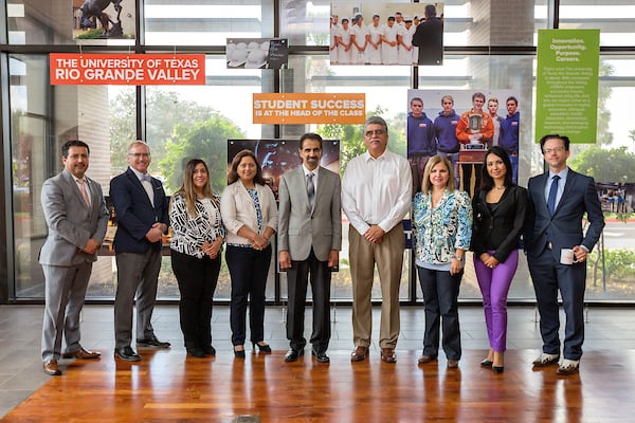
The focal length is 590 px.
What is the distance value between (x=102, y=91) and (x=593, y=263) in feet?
19.9

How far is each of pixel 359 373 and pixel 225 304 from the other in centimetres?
283

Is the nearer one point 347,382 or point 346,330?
point 347,382

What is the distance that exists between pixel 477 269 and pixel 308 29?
364 cm

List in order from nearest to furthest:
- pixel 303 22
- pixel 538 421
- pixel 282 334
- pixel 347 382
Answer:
pixel 538 421, pixel 347 382, pixel 282 334, pixel 303 22

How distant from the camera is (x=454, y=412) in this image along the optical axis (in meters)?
3.60

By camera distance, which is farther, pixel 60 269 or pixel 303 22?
pixel 303 22

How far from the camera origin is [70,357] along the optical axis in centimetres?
472

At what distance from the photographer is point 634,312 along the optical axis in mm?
6590

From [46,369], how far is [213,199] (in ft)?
5.78

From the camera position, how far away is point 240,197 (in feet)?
15.3

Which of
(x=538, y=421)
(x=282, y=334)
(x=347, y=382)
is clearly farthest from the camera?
(x=282, y=334)

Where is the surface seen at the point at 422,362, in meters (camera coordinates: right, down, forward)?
(0.81, 1.16, 4.55)

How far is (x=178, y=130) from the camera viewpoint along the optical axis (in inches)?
269

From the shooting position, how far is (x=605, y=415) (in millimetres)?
3590

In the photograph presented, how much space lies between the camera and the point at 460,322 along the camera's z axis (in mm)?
6023

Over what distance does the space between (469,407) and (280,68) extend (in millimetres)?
4297

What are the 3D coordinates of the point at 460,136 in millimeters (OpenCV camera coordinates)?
(1528, -795, 6273)

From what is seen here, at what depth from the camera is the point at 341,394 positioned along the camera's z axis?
389 centimetres

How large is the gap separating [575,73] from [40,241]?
6.32 metres

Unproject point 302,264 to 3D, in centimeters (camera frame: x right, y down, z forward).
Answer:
(-12, 42, 462)

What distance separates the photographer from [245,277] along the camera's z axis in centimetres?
466

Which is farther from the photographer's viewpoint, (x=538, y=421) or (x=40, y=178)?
(x=40, y=178)
